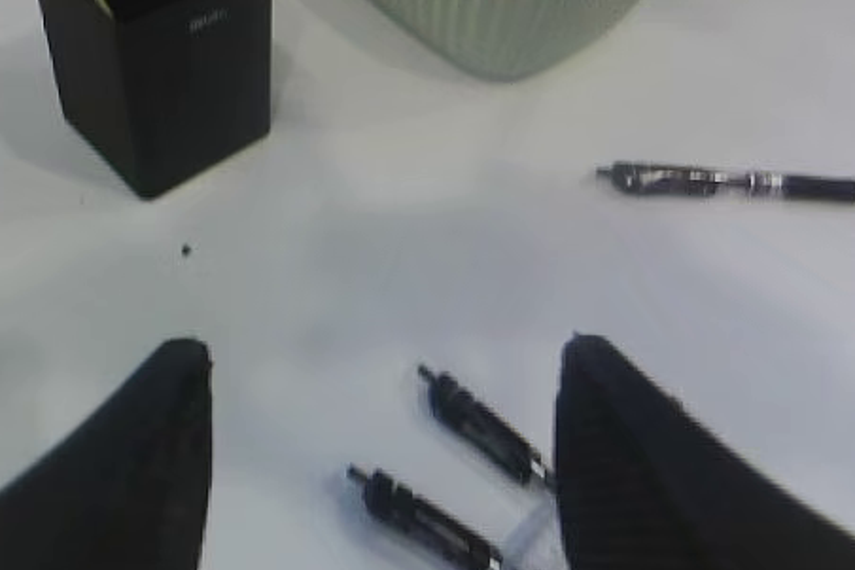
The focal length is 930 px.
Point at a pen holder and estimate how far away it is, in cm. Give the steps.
Position in the image: (163, 80)
Edge pixels: (53, 62), (270, 16)
Apparent size = √((270 − 53)² + (62 − 16)²) = 222 px
Actual size ≈ 10.0 cm
Distance = focal length × actual size ÷ apparent size = 930 × 10.0 ÷ 222 = 41.9 cm
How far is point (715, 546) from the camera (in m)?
0.074
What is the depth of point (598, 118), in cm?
49.1
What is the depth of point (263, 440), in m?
0.355
